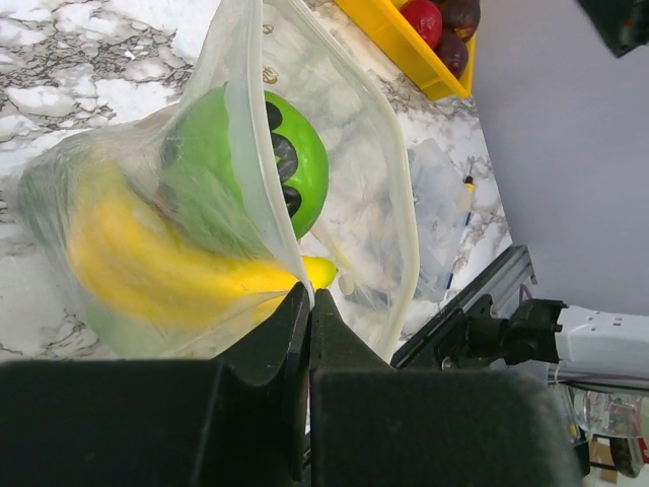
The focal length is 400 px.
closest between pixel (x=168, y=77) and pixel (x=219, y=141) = Pixel (x=219, y=141).
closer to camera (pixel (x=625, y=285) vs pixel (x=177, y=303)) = Pixel (x=177, y=303).
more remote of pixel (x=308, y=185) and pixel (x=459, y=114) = Pixel (x=459, y=114).
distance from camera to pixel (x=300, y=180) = 17.1 centimetres.
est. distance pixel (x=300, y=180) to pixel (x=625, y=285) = 82.1 centimetres.
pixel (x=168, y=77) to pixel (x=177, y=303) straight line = 25.0 centimetres.
